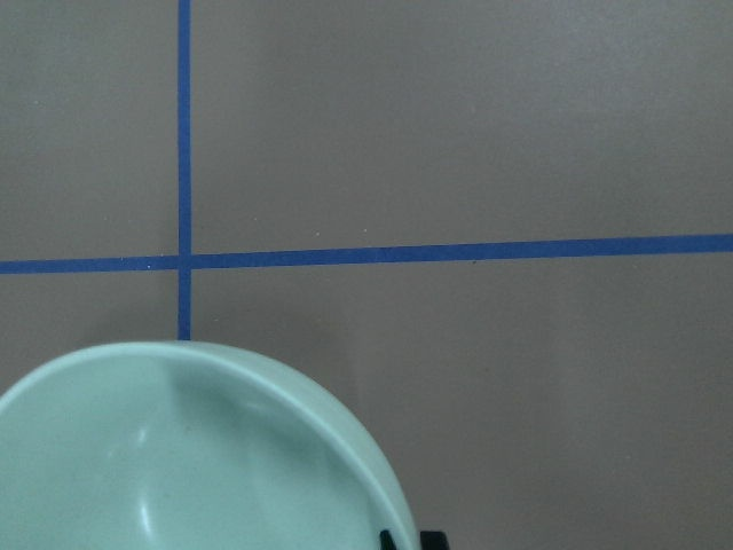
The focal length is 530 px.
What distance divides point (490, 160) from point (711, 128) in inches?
4.84

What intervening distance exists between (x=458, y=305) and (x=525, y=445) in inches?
3.60

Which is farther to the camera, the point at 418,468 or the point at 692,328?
the point at 418,468

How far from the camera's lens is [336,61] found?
35.6 cm

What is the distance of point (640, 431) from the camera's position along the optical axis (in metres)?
0.300

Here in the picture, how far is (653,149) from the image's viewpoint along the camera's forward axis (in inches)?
12.01

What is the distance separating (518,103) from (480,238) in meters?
0.086

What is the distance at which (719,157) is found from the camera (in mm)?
296

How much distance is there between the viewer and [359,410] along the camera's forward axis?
1.113ft

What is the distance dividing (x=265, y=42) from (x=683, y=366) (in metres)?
0.336

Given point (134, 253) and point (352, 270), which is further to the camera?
point (134, 253)

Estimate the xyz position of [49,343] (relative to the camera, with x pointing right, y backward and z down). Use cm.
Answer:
(-23.9, -39.8, 5.3)

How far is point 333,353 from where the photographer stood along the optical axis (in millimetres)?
345

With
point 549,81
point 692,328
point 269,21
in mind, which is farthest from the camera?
point 269,21

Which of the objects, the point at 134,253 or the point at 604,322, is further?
the point at 134,253

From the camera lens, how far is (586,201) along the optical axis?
12.31 inches

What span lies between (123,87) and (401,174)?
0.738 ft

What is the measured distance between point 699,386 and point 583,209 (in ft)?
0.386

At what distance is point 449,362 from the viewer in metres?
0.328

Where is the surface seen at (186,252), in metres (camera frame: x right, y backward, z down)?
(-0.128, -0.375, -0.015)

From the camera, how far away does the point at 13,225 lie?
0.413 metres

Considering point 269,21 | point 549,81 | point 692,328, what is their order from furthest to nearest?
1. point 269,21
2. point 549,81
3. point 692,328

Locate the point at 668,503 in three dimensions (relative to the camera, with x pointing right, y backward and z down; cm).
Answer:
(16.9, -29.4, 12.9)
